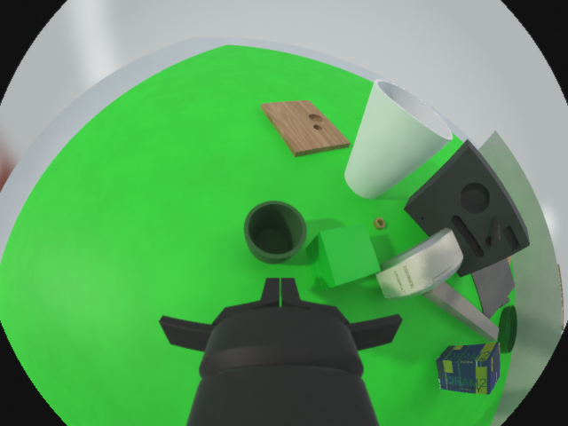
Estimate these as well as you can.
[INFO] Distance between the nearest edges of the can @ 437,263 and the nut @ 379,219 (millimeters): 35 mm
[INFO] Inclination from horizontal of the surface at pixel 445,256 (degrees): 18°
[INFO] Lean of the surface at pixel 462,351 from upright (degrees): 0°
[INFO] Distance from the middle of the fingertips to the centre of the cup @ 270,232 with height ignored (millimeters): 41 mm
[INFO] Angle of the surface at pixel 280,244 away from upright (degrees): 90°
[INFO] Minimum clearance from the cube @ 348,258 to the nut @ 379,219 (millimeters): 47 mm
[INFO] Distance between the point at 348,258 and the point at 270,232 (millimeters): 74 mm
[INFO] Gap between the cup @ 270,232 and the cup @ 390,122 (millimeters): 94 mm
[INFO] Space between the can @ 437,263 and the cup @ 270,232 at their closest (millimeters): 71 mm
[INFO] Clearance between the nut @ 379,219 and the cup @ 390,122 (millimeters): 28 mm
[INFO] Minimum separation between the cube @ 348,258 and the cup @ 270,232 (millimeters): 10 mm
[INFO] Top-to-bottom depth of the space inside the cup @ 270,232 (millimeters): 37 mm
